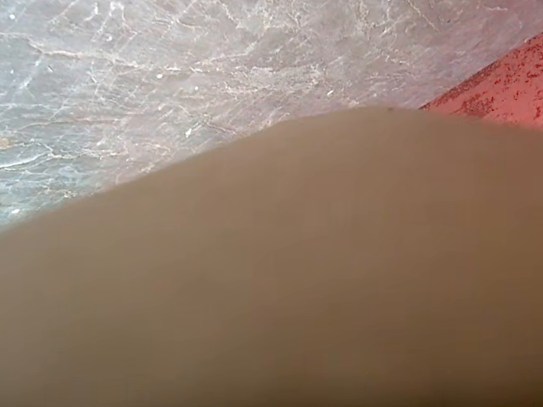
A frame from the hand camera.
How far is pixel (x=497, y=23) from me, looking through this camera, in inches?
Around 21.4 in.
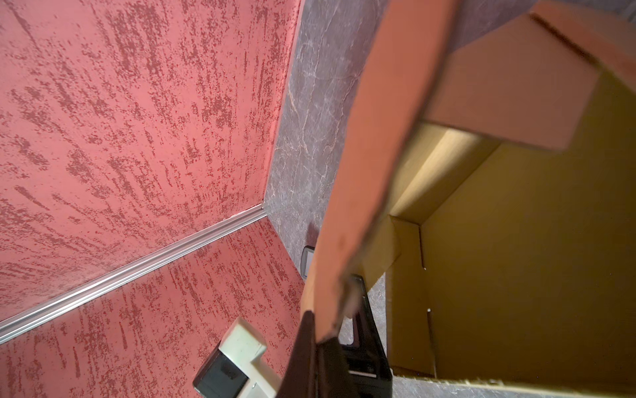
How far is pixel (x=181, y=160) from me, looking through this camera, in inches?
Around 16.6 in.
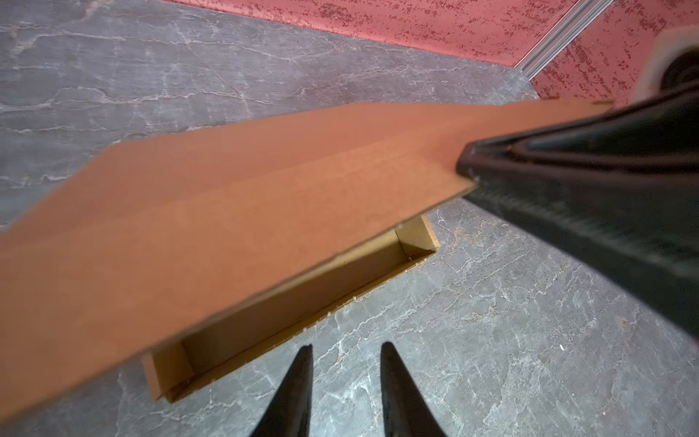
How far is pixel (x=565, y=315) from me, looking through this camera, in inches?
Around 11.4 in.
